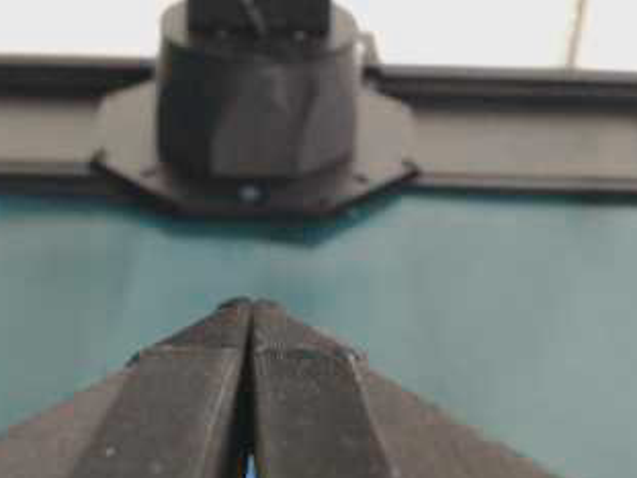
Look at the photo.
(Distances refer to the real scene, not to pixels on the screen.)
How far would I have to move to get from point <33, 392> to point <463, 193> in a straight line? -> 32.9 cm.
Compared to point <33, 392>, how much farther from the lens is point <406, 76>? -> 36.8 cm.
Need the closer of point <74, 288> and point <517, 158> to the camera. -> Point <74, 288>.
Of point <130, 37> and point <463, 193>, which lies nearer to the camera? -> Point <463, 193>.
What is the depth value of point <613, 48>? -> 162.6 cm.
